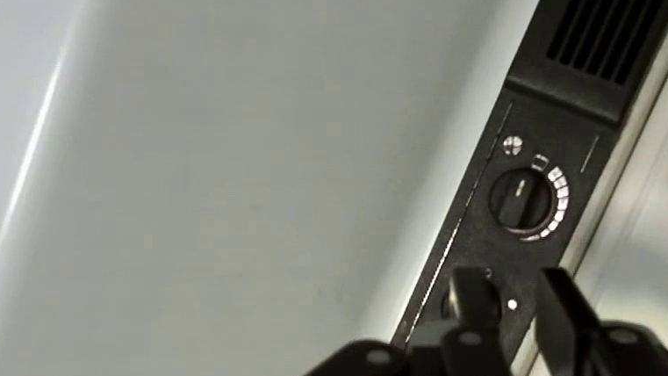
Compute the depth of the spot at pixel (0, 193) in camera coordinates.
It's roughly 191 mm from the lens.
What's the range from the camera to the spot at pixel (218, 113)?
I'd say 209 mm.
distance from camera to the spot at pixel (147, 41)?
Estimated at 191 mm.
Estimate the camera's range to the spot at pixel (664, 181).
That's 239 mm.
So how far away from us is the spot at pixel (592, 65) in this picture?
I'd estimate 248 mm.
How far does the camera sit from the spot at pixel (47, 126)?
It's about 187 mm away.
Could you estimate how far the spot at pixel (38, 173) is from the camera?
188 mm.
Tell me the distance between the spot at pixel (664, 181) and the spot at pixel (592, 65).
Just about 53 mm.
